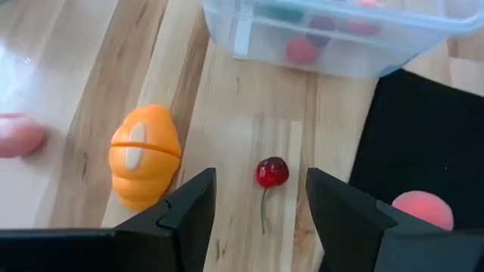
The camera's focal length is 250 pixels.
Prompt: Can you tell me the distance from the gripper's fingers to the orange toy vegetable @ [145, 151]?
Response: The orange toy vegetable @ [145, 151] is 8.1 centimetres away.

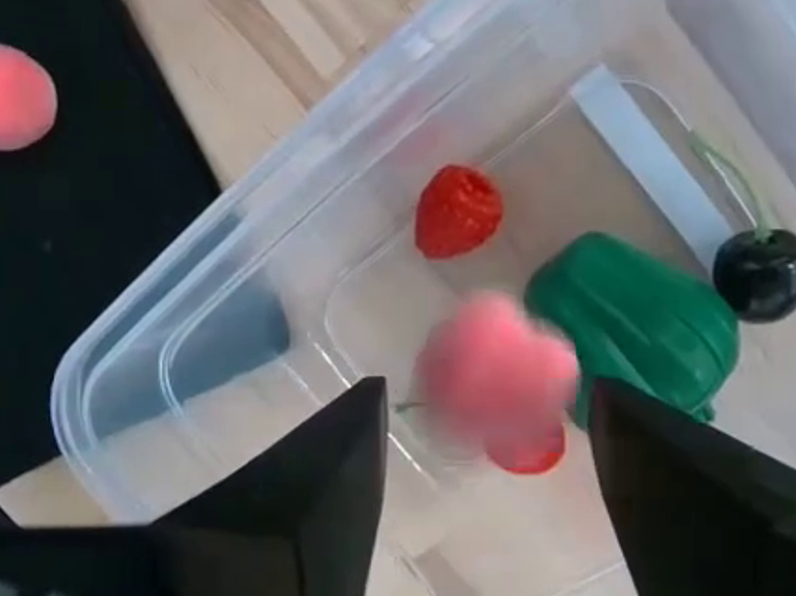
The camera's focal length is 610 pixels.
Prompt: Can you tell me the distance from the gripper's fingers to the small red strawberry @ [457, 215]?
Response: The small red strawberry @ [457, 215] is 6.8 centimetres away.

